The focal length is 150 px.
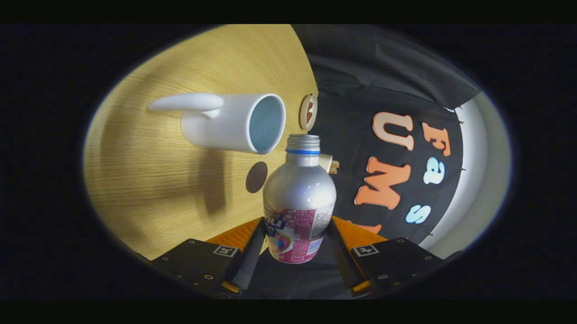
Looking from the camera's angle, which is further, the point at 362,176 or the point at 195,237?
the point at 362,176

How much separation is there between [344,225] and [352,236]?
0.071 feet

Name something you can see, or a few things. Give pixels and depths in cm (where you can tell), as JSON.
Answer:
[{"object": "white cup", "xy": [225, 121]}, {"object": "small round wooden coaster", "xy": [309, 112]}, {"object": "black cloth wall", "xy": [360, 81]}, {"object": "dark round disc", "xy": [256, 177]}, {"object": "wooden table", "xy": [148, 180]}, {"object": "silver bottle", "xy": [299, 193], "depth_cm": 10.5}]

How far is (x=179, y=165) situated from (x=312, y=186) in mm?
150

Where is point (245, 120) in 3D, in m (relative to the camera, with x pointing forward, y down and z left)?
(0.106, -0.040, 0.037)

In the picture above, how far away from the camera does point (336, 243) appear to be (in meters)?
0.10

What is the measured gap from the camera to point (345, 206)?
708mm

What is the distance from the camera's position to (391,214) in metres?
0.64

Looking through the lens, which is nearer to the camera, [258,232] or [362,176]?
[258,232]

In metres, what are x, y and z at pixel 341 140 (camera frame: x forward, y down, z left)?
(0.704, -0.140, -0.248)

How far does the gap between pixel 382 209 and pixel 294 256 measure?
2.486 feet

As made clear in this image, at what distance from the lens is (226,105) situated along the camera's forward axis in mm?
104

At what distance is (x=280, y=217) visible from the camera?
11.0 centimetres

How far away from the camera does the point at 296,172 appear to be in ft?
0.37

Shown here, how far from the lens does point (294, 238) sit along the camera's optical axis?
11.4 cm

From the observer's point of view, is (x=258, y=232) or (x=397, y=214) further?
(x=397, y=214)

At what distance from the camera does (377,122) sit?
664 millimetres

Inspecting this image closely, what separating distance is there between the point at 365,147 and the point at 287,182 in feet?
2.27
